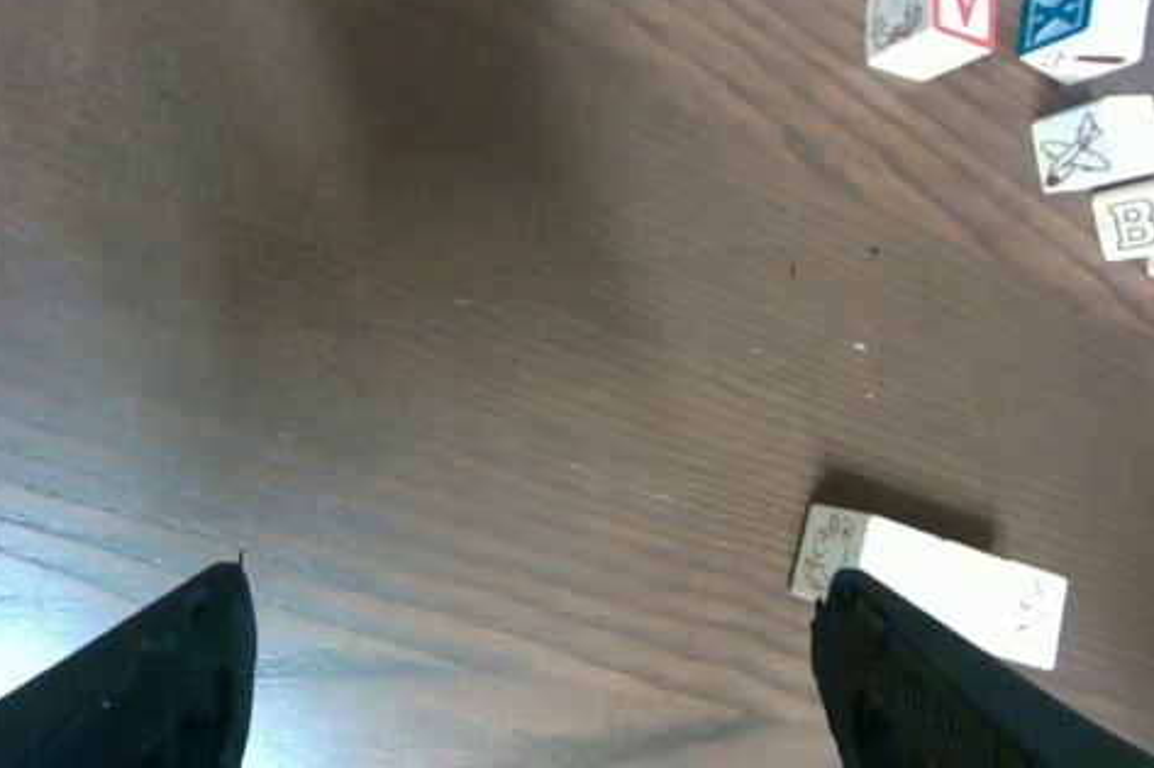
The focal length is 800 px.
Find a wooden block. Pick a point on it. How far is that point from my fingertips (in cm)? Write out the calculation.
Where the fingertips would meet: at (529, 610), depth ≈ 9.5 cm
Wooden block: at (989, 596), depth ≈ 25.1 cm
Forward = object depth - fingertip depth = 25.1 - 9.5 = 15.6 cm
Right of the fingertips ≈ 14.5 cm
Down from the fingertips ≈ 5.1 cm
Straight-line distance = sqrt(forward^2 + right^2 + down^2) = sqrt(15.6^2 + 14.5^2 + 5.1^2) = 21.9 cm
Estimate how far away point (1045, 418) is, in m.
0.311
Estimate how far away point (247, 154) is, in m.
0.206
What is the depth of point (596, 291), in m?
0.241
